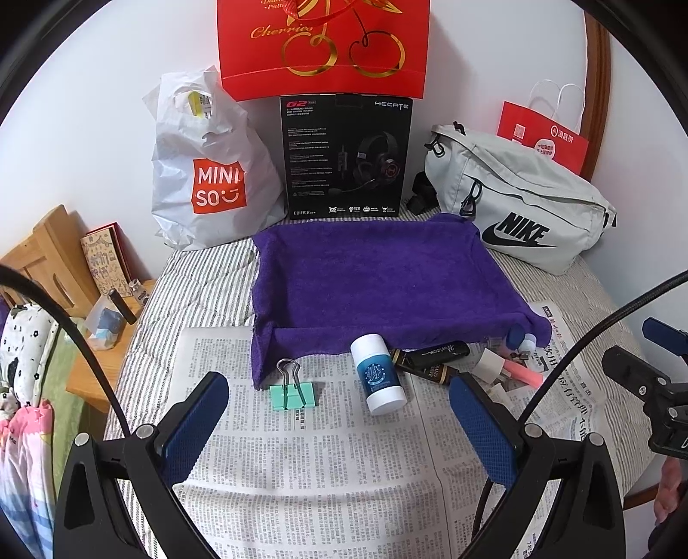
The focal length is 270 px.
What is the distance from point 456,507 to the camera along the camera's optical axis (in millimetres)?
161

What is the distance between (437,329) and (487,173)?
0.965 ft

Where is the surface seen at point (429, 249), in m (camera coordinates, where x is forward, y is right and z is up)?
(0.406, 0.146, 0.080)

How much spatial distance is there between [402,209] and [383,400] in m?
0.417

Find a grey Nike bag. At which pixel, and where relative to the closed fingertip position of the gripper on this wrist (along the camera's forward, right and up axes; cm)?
(515, 211), offset (21.7, 29.1, 17.9)

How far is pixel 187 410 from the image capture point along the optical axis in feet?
0.241

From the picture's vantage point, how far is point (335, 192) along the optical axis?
443mm

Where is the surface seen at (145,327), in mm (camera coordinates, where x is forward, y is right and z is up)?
(304, -281, -41)

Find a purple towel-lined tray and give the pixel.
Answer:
[369, 275]

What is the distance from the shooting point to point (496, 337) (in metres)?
0.283

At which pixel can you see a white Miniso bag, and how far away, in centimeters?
(206, 172), 31.7 centimeters

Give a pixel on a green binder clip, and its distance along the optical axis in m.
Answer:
[292,394], 0.236 m

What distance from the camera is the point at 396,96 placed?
1.033 feet

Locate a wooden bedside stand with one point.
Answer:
(92, 371)

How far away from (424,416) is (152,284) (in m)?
0.750

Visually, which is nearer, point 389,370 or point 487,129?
point 389,370

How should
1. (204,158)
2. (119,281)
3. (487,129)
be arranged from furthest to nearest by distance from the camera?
(119,281) → (487,129) → (204,158)

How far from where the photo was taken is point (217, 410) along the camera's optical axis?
9.2 cm

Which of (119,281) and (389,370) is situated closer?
(389,370)

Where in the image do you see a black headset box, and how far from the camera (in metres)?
(344,157), 0.394 metres

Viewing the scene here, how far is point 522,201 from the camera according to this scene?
34.5cm

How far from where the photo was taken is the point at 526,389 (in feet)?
0.789

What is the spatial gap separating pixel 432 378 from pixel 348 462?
0.394 feet
